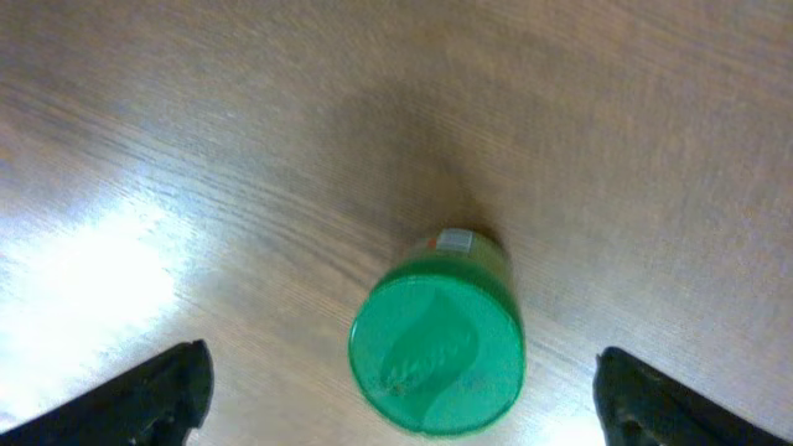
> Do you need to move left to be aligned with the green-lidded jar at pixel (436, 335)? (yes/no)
no
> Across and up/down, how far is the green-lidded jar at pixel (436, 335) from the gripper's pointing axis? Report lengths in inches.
1 inch to the right / 1 inch down
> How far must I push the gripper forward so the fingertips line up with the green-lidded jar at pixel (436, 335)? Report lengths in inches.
2 inches
